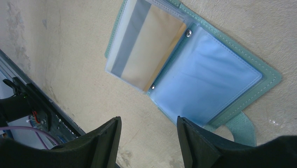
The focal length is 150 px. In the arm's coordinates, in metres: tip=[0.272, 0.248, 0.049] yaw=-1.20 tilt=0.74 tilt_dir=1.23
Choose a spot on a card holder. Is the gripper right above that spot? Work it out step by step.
Card holder: pixel (210, 80)
Spot straight below the gripper: (164, 111)
Gap right in the picture ≈ 0.045 m
Gap up in the picture ≈ 0.042 m
Picture right, in the arm's axes = (cos(yaw), sin(yaw)) = (cos(-1.20), sin(-1.20)) = (0.362, -0.932)
Picture up, in the arm's axes = (-sin(yaw), cos(yaw)) = (0.932, 0.362)
Move = gap right · picture right + gap up · picture up = 0.045 · (0.362, -0.932) + 0.042 · (0.932, 0.362) = (0.055, -0.027) m
New position = tip + move = (0.272, 0.248) + (0.055, -0.027) = (0.327, 0.221) m
Distance to move = √(0.055² + (-0.027)²) = 0.061 m
Lined up (within 0.02 m)? 0.061 ≥ 0.02, so no
